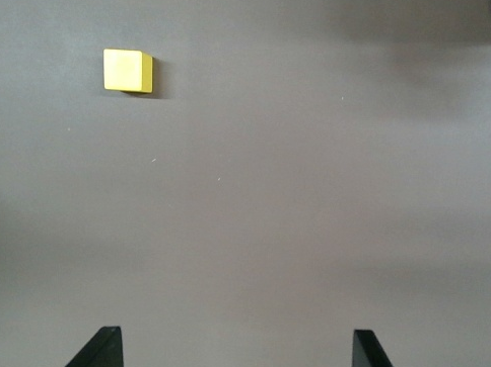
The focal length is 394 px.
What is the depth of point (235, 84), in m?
0.548
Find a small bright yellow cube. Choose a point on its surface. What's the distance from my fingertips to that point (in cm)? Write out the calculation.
Where the fingertips would meet: pixel (241, 339), depth: about 16.4 cm
Small bright yellow cube: pixel (128, 72), depth: about 50.2 cm
Ahead = object depth - fingertip depth = 50.2 - 16.4 = 33.8 cm
Right of the fingertips: about -16.8 cm
Down from the fingertips: about -22.0 cm
Distance = sqrt(ahead^2 + right^2 + down^2) = sqrt(33.8^2 + (-16.8)^2 + (-22.0)^2) = 43.7 cm
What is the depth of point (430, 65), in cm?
53.5
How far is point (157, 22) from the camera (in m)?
0.535
